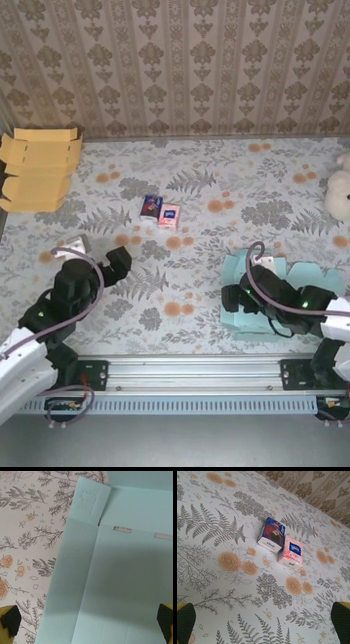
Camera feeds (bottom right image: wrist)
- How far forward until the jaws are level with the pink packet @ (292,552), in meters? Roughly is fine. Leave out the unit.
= 0.22
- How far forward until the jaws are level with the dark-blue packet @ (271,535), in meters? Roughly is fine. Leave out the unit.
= 0.23
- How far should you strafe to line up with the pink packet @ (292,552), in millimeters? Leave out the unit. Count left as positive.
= -69
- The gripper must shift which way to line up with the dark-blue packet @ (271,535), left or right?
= right
